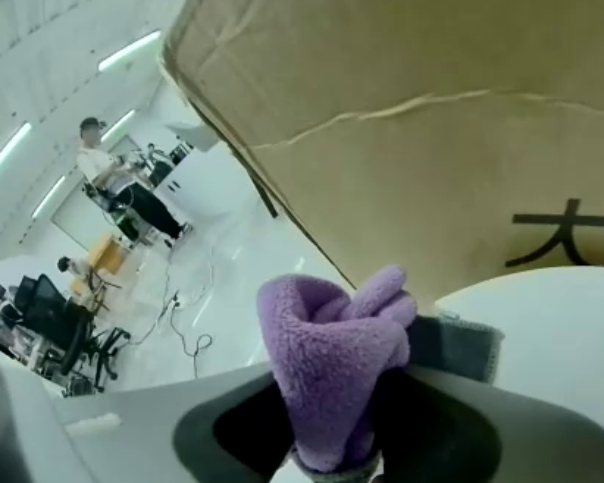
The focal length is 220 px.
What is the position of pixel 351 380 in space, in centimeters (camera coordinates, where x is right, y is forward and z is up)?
(1.7, 7.0, -5.1)

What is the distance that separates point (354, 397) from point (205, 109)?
25.4 cm

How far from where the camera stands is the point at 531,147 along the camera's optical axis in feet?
0.247

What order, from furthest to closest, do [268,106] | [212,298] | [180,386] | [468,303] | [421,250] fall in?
1. [212,298]
2. [421,250]
3. [268,106]
4. [468,303]
5. [180,386]

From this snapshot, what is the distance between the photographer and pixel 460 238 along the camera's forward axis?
15.5cm

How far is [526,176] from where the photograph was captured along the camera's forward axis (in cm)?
8.7

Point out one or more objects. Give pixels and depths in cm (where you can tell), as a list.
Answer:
- wadded purple cloth (328,361): 7.0 cm
- cardboard box (532,75)

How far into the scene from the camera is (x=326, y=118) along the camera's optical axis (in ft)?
0.466

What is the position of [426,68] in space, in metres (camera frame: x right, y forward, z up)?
(0.057, 0.082, 0.086)

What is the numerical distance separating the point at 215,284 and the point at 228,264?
14.1cm

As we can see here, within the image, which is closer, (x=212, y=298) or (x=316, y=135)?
(x=316, y=135)

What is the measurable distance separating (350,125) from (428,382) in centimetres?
14.9

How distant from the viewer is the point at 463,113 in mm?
89

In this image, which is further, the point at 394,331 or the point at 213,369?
the point at 213,369

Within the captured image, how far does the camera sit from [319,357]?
0.070 meters

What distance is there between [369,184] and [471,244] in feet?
0.330

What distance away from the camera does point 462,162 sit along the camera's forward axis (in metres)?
0.110

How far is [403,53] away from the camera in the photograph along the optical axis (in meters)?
0.083
